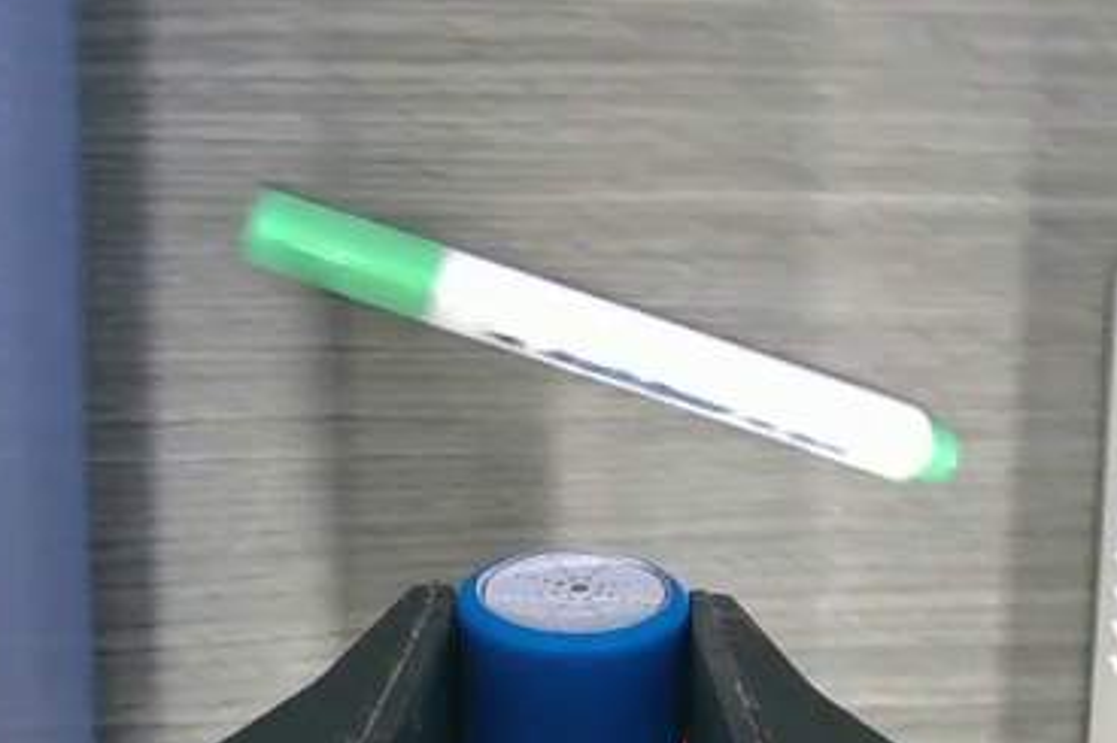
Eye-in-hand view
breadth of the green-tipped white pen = 12 mm
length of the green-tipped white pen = 125 mm
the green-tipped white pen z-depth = 195 mm
